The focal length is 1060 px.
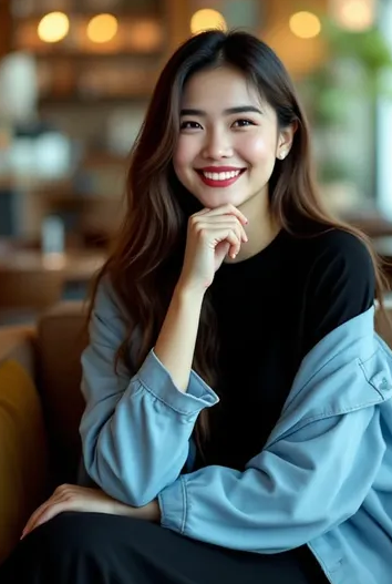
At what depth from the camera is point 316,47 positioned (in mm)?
10195

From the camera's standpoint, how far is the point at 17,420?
189cm

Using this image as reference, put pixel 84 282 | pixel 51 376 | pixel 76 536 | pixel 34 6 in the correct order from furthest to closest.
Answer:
pixel 34 6
pixel 84 282
pixel 51 376
pixel 76 536

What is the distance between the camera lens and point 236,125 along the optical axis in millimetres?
1756

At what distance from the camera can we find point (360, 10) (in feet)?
30.8

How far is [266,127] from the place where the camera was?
5.83ft

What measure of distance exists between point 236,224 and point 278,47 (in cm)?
867

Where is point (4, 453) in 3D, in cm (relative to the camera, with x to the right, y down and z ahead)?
(-32, 27, 180)

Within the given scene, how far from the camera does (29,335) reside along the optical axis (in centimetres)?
228

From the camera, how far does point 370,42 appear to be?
29.2 ft

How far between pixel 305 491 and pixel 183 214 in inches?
23.0

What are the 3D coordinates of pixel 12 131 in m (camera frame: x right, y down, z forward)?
(-1.37, -1.20, 7.94)

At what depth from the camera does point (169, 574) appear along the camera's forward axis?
1501 mm

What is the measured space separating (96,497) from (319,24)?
345 inches

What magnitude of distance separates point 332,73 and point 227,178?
313 inches

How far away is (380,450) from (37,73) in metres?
9.00

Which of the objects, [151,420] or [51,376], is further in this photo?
[51,376]

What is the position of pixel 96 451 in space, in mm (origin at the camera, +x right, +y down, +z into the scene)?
(-153, 246, 1639)

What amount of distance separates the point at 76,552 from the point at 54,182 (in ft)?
19.8

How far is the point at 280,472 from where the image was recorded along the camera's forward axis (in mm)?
1594

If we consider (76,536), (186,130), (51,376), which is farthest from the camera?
(51,376)

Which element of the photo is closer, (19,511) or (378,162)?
(19,511)
